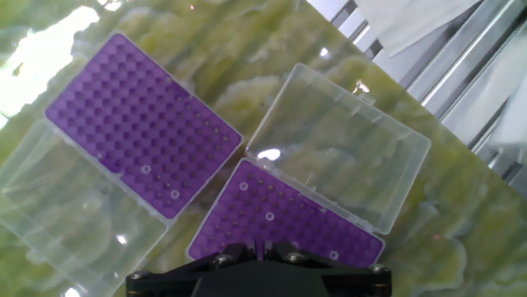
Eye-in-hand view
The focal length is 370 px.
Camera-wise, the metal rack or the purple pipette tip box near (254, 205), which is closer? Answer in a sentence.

Comparing how far the metal rack and the purple pipette tip box near (254, 205) are from the camera, the nearer is the purple pipette tip box.

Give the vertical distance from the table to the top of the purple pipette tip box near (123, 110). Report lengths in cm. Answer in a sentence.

Measured up from the table, the highest point of the purple pipette tip box near (123, 110) is at 4.3 centimetres.

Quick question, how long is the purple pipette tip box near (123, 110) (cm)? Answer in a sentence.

Lengthwise, the purple pipette tip box near (123, 110) comes in at around 12.0 centimetres.

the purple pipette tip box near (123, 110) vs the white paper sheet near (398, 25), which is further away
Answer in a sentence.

Of the pair the purple pipette tip box near (123, 110) and the white paper sheet near (398, 25), the one farther out is the white paper sheet.

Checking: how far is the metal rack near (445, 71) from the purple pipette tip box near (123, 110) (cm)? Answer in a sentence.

The distance from the metal rack near (445, 71) to the purple pipette tip box near (123, 110) is 26.9 centimetres.

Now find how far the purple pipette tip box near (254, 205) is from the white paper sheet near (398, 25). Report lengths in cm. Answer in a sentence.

The 3D distance between the white paper sheet near (398, 25) and the purple pipette tip box near (254, 205) comes to 20.1 centimetres.

